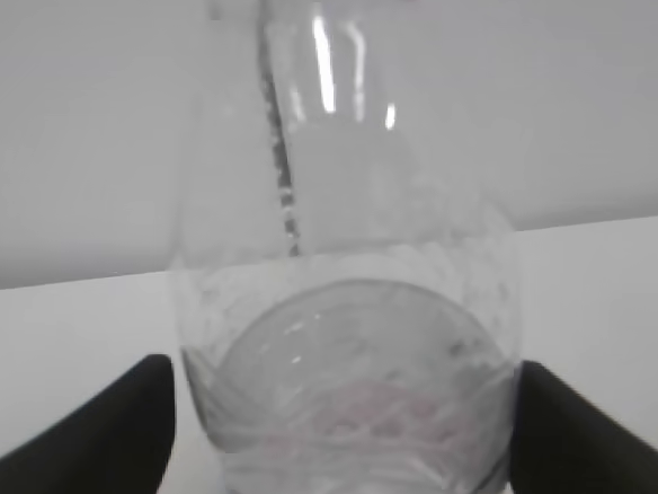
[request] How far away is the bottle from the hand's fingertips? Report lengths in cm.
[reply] roughly 27.7 cm
